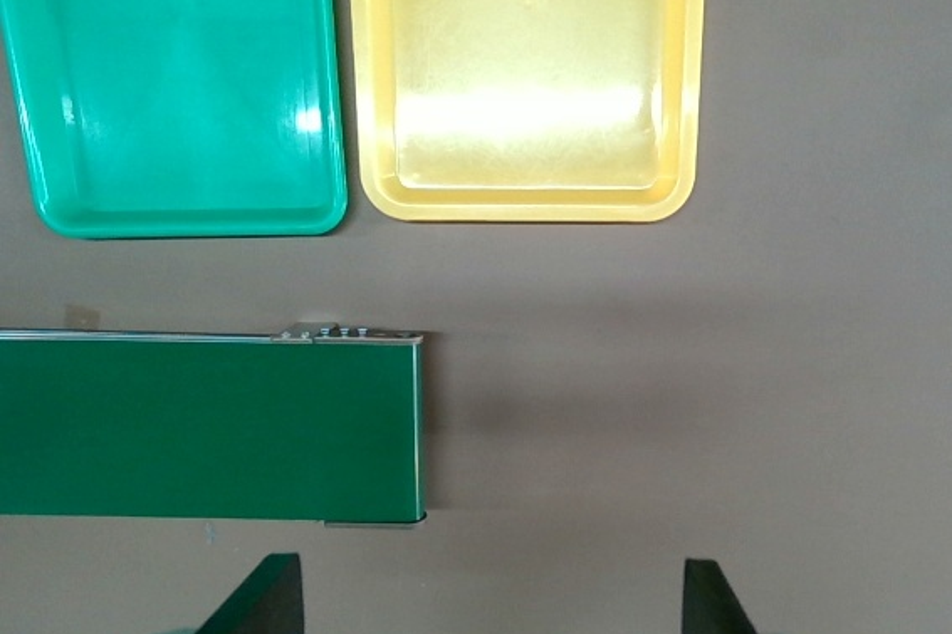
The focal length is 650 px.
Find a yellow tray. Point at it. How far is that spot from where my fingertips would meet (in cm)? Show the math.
Where the fingertips would meet: pixel (498, 574), depth ≈ 16.4 cm
Yellow tray: pixel (528, 62), depth ≈ 51.9 cm
Ahead = object depth − fingertip depth = 51.9 − 16.4 = 35.5 cm
Right of the fingertips ≈ 0.0 cm
Down from the fingertips ≈ -28.1 cm
Straight-line distance = √(ahead² + right² + down²) = √(35.5² + 0.0² + (-28.1)²) = 45.3 cm
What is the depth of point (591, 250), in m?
0.551
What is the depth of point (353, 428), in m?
0.516
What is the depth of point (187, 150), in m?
0.534
